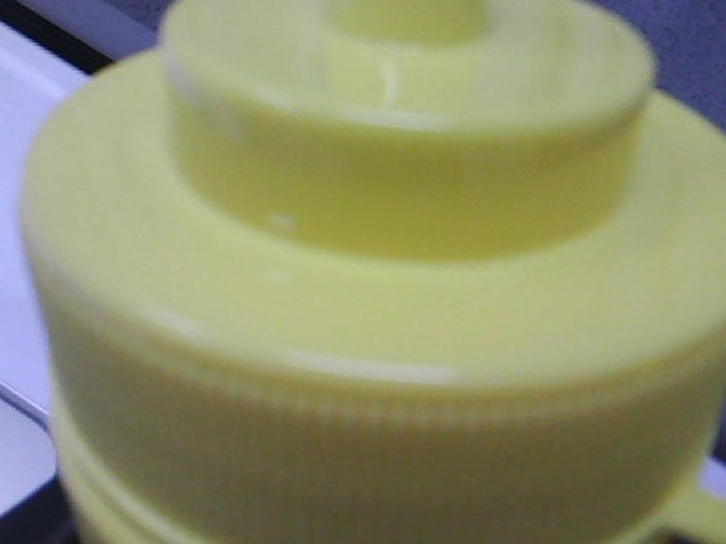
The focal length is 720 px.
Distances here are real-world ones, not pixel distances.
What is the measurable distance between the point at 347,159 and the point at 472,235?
0.66 inches

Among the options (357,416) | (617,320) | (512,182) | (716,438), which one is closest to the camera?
(357,416)

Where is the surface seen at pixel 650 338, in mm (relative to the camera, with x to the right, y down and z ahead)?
(52, 12, 133)

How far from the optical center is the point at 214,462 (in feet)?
0.22

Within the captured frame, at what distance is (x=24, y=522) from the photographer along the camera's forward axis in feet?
0.26

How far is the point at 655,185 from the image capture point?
0.19m

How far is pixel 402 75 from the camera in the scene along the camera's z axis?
80 mm

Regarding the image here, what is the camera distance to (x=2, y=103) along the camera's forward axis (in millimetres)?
338

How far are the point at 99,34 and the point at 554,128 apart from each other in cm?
31.0

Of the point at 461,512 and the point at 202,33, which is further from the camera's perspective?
the point at 202,33

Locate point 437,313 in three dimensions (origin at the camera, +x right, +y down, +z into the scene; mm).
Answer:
(7, 4, 71)

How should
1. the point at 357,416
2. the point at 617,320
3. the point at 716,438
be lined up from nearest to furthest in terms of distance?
1. the point at 357,416
2. the point at 617,320
3. the point at 716,438

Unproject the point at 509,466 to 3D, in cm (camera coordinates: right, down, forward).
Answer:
(1.4, 1.8, 6.8)

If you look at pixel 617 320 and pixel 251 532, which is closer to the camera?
pixel 251 532

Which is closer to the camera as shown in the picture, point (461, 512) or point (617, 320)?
point (461, 512)

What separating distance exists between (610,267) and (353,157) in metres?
0.06

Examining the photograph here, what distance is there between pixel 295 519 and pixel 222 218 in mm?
33

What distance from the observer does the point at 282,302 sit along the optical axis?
0.225ft

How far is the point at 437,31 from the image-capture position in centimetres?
8.3

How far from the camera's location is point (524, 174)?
0.287ft

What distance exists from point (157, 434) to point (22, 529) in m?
0.02

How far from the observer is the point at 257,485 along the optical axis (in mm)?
66
